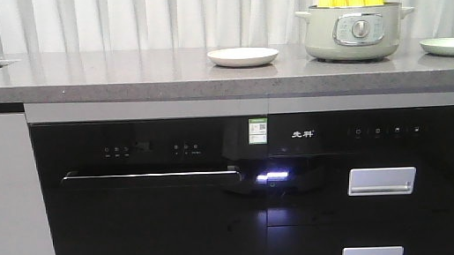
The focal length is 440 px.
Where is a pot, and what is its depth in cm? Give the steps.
Position in the image: (342, 33)
Endpoints: (354, 7), (356, 59)
Span in the image = √((356 - 354)² + (59 - 7)²) = 52 px
Real span ≈ 12.4 cm
Depth = focal length × real span / span in the image = 440 × 12.4 / 52 = 104.9 cm
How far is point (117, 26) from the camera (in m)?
1.557
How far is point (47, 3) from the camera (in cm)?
153.1
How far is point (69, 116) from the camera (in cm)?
103.6
